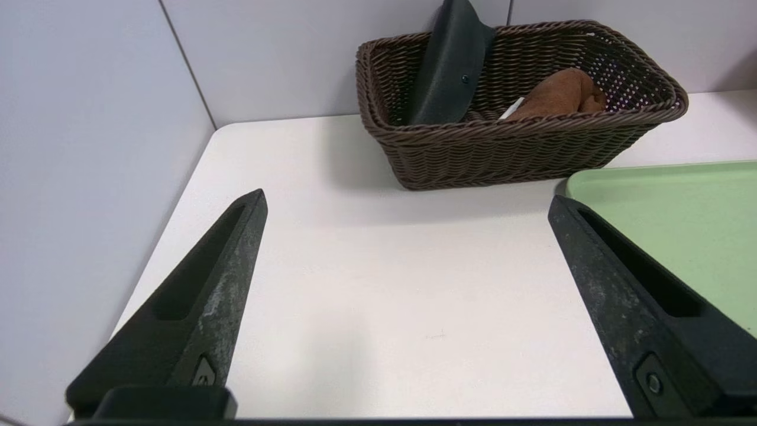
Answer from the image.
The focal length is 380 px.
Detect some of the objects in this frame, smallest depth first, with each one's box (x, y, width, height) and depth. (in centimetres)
- black plastic object: [66, 189, 201, 230], 6.8 cm
- black plastic object: [549, 196, 208, 222], 6.9 cm
- brown wicker basket: [356, 21, 332, 168], 35.8 cm
- green plastic tray: [567, 162, 190, 176], 36.1 cm
- black plastic object: [407, 0, 87, 125], 39.9 cm
- brown cloth: [504, 68, 102, 53], 40.3 cm

